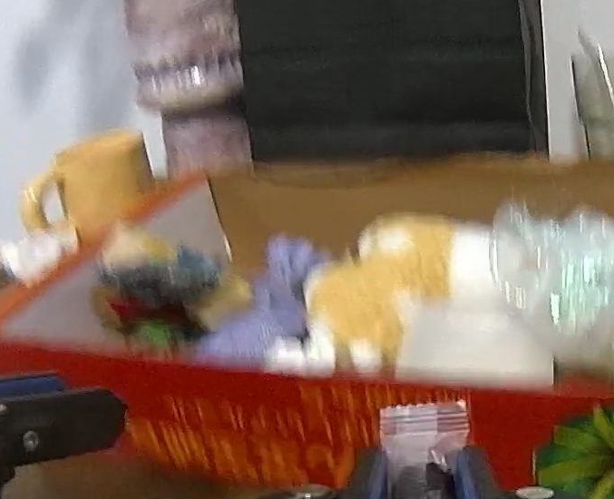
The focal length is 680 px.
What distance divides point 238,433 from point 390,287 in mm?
107

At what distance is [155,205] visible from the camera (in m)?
0.43

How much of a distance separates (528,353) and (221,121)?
18.59 inches

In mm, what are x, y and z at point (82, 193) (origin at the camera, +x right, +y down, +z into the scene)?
(-213, -54, 613)

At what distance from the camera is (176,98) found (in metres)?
0.64

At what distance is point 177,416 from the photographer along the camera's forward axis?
26.0 cm

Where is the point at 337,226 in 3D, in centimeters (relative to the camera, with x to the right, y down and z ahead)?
(2.1, -1.6, 45.9)

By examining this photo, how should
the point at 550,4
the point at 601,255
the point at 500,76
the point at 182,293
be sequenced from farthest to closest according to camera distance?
the point at 550,4 > the point at 500,76 > the point at 182,293 > the point at 601,255

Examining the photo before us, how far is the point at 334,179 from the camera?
44.5 centimetres

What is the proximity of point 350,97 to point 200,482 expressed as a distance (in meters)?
0.38

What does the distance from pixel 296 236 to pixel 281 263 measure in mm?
84

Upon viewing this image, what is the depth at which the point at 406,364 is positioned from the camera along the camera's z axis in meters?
0.28

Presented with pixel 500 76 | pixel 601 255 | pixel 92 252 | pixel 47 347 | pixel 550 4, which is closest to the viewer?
pixel 601 255

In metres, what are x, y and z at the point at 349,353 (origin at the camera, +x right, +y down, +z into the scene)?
(0.019, 0.046, 0.297)

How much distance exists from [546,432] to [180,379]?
0.13 metres

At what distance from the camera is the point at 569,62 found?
0.57 meters

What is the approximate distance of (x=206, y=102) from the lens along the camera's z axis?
0.64 m

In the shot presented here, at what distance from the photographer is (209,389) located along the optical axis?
243 mm

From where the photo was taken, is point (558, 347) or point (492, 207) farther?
point (492, 207)

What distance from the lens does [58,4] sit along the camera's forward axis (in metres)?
0.83

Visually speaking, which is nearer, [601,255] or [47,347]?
[601,255]

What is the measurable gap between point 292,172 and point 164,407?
0.23m
